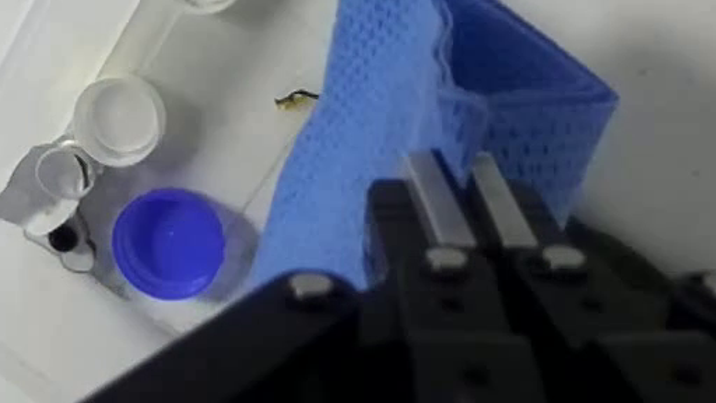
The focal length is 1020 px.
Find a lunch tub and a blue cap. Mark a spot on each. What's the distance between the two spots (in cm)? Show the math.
Lunch tub: pixel (239, 79), depth ≈ 34.2 cm
Blue cap: pixel (169, 245), depth ≈ 35.8 cm
Gap across the image ≈ 6.3 cm
Depth gap = 35.8 - 34.2 = 1.6 cm
Straight-line distance = sqrt(gap across the image^2 + depth gap^2) = sqrt(6.3^2 + 1.6^2) = 6.5 cm
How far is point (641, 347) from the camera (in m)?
0.104
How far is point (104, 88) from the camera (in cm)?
35.0
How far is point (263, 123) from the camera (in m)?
0.345
